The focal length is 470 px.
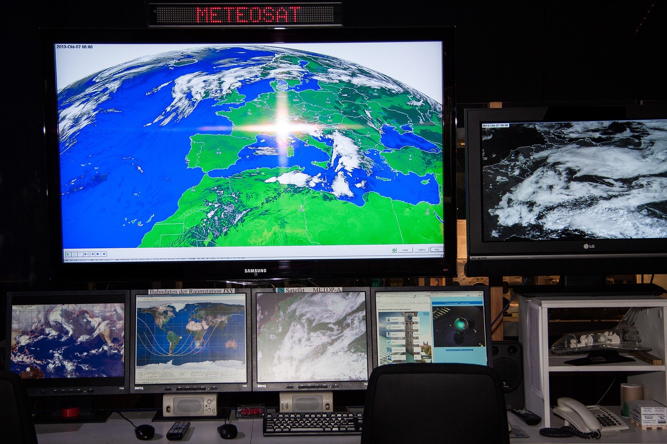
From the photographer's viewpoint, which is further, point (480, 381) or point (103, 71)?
point (103, 71)

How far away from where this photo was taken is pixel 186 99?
1999 mm

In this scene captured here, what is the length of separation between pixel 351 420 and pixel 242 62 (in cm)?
152

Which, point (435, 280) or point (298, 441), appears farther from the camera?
point (435, 280)

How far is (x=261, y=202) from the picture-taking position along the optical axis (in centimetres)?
199

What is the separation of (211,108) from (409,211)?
0.96 m

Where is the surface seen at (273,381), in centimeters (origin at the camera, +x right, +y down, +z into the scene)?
(-24, 64, 188)

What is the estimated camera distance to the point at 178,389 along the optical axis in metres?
1.87

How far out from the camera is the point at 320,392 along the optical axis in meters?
1.90

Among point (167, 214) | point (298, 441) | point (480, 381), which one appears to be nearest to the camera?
point (480, 381)

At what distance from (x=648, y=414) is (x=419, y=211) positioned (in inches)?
45.6

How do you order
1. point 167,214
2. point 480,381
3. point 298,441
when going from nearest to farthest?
point 480,381 → point 298,441 → point 167,214

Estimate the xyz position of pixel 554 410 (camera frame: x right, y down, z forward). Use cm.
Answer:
(87, 74, 184)

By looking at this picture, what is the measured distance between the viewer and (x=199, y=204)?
1984 millimetres

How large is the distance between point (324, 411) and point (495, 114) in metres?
1.40

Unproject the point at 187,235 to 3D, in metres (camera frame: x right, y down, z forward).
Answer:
(-0.62, 0.06, 1.99)

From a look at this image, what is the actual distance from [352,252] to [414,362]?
52cm

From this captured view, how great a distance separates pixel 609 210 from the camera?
1.94 meters

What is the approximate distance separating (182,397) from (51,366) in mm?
541

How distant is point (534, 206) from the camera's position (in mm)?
1943

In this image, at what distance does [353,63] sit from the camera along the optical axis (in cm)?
204

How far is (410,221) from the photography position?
6.59 ft
